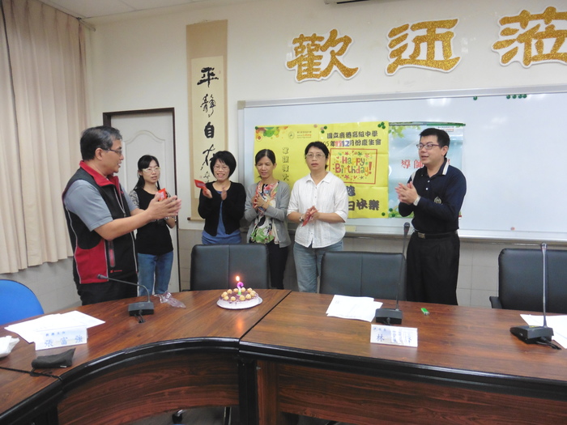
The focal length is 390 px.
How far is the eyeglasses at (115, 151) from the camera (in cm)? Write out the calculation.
Endpoints: (105, 150), (121, 150)
Real span ≈ 8.7 cm
Span in the image = 121 - 105 = 16 px
Depth = focal length × real span / span in the image = 390 × 8.7 / 16 = 212.1 cm
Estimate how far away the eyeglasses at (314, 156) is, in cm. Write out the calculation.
Endpoints: (305, 157), (327, 156)
Real span ≈ 16.3 cm
Span in the image = √((327 - 305)² + (157 - 156)²) = 22 px
Depth = focal length × real span / span in the image = 390 × 16.3 / 22 = 289.0 cm
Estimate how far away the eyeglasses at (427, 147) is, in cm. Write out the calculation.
Endpoints: (416, 145), (438, 145)
Real span ≈ 14.7 cm
Span in the image = 438 - 416 = 22 px
Depth = focal length × real span / span in the image = 390 × 14.7 / 22 = 260.6 cm
